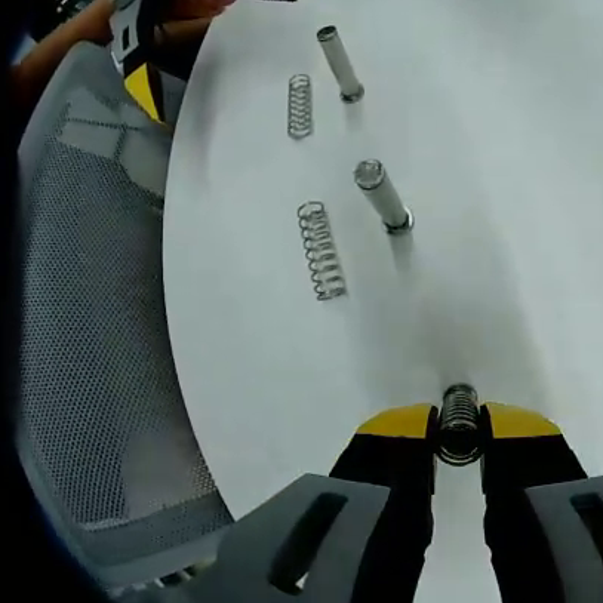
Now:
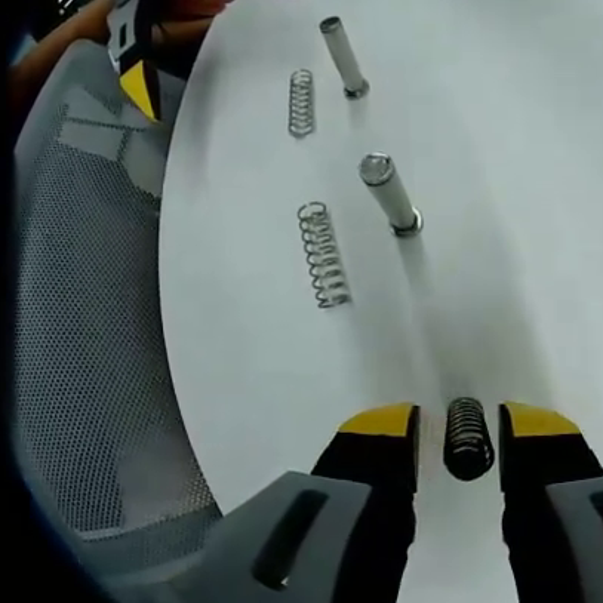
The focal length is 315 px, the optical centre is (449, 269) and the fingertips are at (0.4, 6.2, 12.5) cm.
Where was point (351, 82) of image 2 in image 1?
[348, 87]
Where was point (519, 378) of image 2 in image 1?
[512, 371]
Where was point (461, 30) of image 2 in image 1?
[454, 34]
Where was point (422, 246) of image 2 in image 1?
[414, 243]
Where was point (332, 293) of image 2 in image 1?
[329, 286]
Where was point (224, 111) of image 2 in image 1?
[225, 113]
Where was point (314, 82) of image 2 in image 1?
[312, 86]
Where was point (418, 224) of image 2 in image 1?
[409, 222]
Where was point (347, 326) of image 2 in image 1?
[344, 318]
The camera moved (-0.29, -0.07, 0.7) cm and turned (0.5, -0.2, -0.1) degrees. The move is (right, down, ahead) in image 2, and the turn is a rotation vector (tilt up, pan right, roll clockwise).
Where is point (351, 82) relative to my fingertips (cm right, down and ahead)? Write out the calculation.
Match in image 1: (348, 87)
Lens distortion: too large to triangulate
Estimated depth ~ 15.7 cm
Right of the camera ~ -5.8 cm
Down from the camera ~ -11.2 cm
Offset = (right, down, depth) - fingertips = (-5.8, -11.2, 15.7) - (0.4, 6.2, 12.5) = (-6.2, -17.4, 3.2) cm
Would the fingertips close on that exact spot? no
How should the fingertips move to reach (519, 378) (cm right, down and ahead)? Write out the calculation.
Match in image 1: (512, 371)
Lens distortion: small
With the camera's turn undone = (512, 371) rotated by (-0.5, 0.2, 0.1) degrees = (513, 374)
Shift in x = 513 - 519 = -6 px, too small to triangulate
Estimated depth ~ 13.5 cm
Right of the camera ~ 3.2 cm
Down from the camera ~ 5.0 cm
Offset = (right, down, depth) - fingertips = (3.2, 5.0, 13.5) - (0.4, 6.2, 12.5) = (2.8, -1.2, 1.0) cm
Would the fingertips close on that exact spot? maybe
